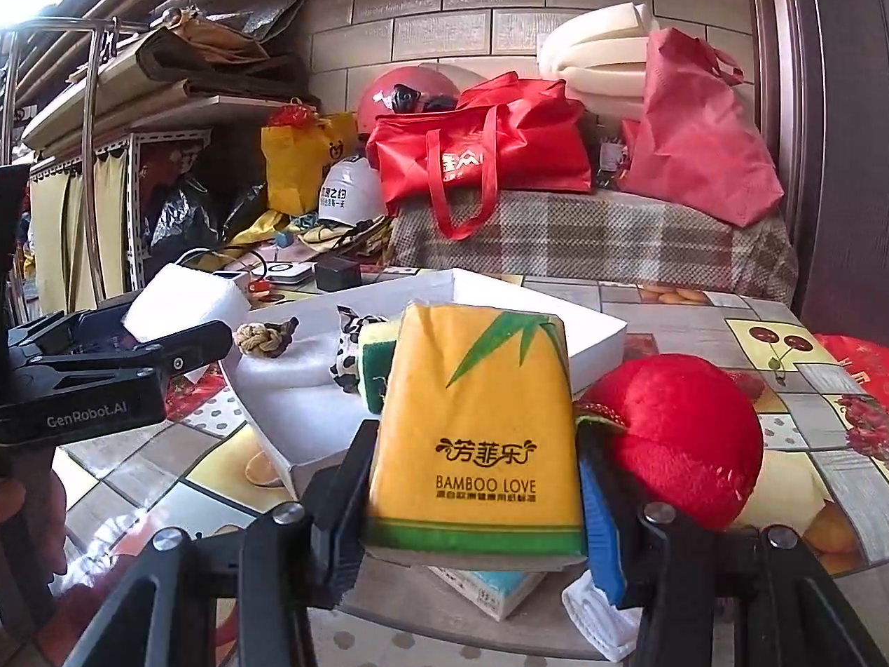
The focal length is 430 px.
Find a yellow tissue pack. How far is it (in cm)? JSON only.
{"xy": [473, 477], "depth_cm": 9.2}
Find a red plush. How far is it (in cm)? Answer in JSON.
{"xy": [691, 439], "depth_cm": 9.4}
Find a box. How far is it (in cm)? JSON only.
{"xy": [305, 426], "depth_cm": 28.6}
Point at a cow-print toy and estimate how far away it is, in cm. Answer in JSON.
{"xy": [345, 369], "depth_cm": 31.9}
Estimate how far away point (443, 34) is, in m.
0.96
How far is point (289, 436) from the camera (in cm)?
27.3
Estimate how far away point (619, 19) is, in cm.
60.8
